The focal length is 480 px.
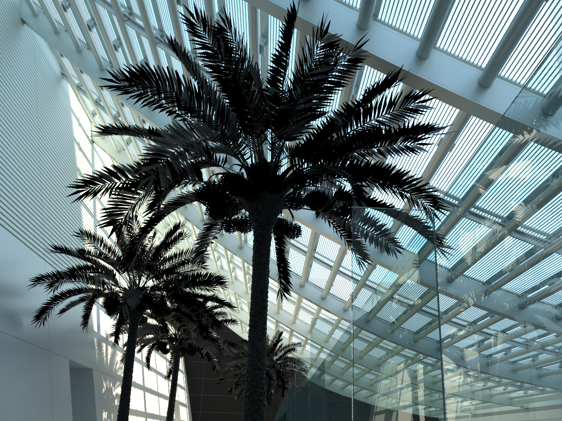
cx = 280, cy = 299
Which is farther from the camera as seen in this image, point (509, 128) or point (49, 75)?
point (49, 75)

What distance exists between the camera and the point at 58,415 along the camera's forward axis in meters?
12.2

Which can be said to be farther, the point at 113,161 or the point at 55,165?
the point at 113,161

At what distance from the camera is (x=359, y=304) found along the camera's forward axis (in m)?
2.78

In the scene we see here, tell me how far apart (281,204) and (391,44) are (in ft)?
9.21

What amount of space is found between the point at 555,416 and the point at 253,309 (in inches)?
190

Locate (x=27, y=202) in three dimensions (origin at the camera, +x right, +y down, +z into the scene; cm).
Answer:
(-664, -256, 1254)

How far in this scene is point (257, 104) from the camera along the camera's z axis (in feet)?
19.5

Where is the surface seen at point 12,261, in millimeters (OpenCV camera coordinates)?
(-6246, -890, 11125)

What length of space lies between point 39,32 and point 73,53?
1330 mm

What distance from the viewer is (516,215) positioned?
1934mm

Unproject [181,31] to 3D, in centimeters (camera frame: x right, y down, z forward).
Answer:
(-199, -536, 957)

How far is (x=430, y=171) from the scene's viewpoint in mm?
8801

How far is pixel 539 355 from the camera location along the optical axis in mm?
1719

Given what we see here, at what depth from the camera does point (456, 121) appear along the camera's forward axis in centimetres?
748

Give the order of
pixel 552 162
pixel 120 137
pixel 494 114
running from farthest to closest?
pixel 120 137 > pixel 494 114 > pixel 552 162

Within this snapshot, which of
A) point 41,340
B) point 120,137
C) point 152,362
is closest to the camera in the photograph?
point 41,340

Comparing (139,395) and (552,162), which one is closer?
(552,162)

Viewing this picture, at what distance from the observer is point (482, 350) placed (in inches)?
86.0

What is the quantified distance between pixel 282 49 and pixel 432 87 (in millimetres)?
2198

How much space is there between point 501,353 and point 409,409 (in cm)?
76

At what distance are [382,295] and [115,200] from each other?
3.76 m

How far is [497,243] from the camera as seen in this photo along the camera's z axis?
2085 millimetres
